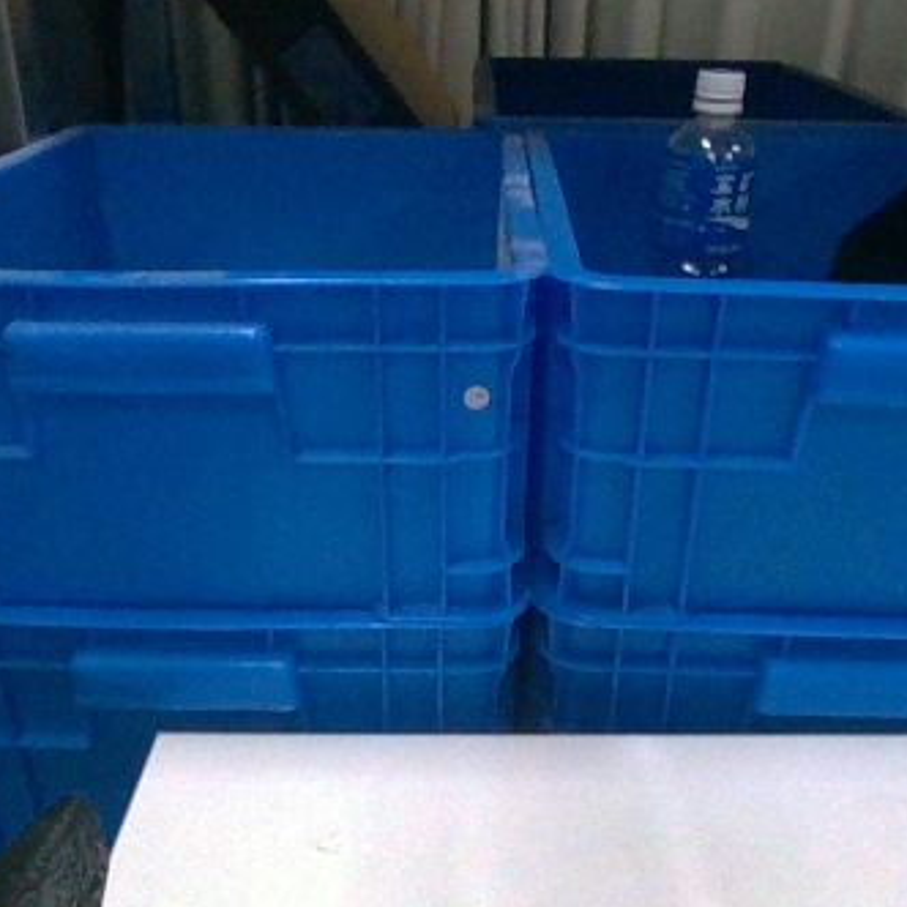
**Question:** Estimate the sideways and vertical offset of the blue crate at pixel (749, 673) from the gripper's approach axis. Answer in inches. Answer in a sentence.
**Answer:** Move 4.8 inches to the right and 8.9 inches down.

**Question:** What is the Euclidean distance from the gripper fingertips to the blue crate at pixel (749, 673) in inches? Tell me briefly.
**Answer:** 17.0 inches, roughly.

